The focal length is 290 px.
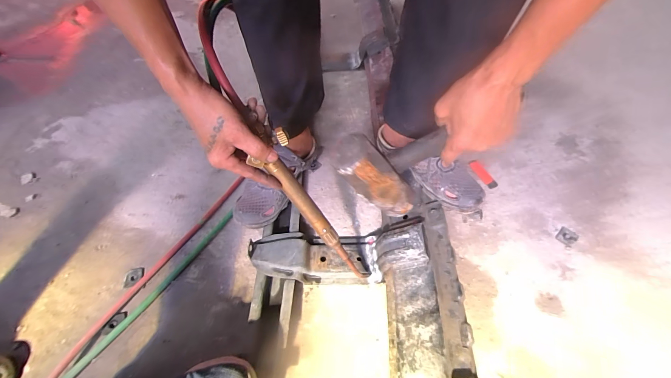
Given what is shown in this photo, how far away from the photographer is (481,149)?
1.223 ft

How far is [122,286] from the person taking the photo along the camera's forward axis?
569mm

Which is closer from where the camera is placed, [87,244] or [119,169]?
[87,244]

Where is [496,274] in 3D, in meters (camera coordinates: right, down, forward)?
(0.308, 0.163, 0.561)

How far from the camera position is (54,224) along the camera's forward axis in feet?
2.10

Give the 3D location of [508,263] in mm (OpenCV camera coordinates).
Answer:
(336, 145, 568)

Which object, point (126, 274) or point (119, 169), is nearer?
point (126, 274)

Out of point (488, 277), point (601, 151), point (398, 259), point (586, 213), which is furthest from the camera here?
point (601, 151)

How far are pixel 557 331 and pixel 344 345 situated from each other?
1.215ft

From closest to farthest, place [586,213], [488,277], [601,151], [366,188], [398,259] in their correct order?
[366,188] → [398,259] → [488,277] → [586,213] → [601,151]

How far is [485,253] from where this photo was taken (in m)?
0.58

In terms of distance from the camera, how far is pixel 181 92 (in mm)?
320

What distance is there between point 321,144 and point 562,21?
54.0cm

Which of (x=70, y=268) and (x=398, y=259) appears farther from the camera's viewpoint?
(x=70, y=268)

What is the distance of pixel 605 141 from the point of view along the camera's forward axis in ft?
2.44

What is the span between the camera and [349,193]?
0.67 meters

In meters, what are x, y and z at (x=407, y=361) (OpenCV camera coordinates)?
(0.103, 0.245, 0.415)

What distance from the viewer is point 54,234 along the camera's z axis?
2.077 ft

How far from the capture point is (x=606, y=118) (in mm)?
783

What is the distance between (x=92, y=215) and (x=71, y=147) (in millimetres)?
248

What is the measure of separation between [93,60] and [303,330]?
115.0cm

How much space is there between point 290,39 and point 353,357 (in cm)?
54.4

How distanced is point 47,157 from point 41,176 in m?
0.07
